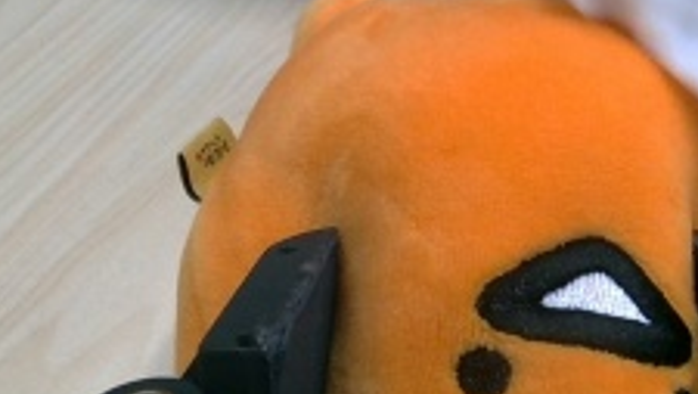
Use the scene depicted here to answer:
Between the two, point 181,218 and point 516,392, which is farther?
point 181,218

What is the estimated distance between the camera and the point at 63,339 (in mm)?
184

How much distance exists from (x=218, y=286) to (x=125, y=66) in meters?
0.177

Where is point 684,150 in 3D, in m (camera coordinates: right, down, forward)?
(0.046, -0.006, 0.087)

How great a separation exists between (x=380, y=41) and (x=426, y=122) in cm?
2.0

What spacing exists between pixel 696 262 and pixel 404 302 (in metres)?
0.040

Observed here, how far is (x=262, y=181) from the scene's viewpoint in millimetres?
113

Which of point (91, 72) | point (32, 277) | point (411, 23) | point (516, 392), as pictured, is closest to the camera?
point (516, 392)

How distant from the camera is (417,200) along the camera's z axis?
8.8cm

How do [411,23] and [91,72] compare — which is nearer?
[411,23]

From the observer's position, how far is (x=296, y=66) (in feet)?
0.394

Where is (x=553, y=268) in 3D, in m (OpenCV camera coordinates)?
(0.025, 0.009, 0.081)

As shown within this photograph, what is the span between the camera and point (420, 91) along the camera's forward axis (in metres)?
0.093

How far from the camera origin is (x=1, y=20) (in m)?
0.286

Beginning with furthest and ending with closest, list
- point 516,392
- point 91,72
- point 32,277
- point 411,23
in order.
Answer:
point 91,72 > point 32,277 > point 411,23 > point 516,392

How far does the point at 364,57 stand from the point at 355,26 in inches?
0.52

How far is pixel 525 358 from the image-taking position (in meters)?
0.078

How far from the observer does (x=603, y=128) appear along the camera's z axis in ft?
0.280

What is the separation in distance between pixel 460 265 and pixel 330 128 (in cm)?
3.1

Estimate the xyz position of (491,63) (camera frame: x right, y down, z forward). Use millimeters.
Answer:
(20, -18, 92)

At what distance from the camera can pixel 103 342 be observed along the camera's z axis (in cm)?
18.2

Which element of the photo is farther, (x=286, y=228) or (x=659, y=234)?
(x=286, y=228)

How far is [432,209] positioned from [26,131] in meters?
0.194
